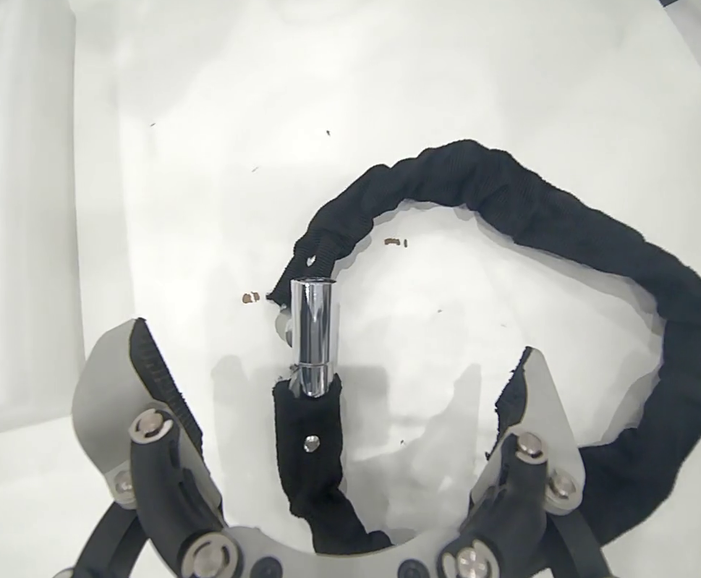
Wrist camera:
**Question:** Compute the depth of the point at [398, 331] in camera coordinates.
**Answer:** 16.9 cm

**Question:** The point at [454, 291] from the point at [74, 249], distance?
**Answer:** 21.5 cm

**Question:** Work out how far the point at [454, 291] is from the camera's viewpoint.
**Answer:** 17.4 cm

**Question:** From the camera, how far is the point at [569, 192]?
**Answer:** 18.5 cm

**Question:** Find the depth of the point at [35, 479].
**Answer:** 15.6 cm

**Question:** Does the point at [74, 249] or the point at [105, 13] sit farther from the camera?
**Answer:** the point at [105, 13]

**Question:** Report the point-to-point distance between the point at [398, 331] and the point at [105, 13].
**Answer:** 31.6 cm

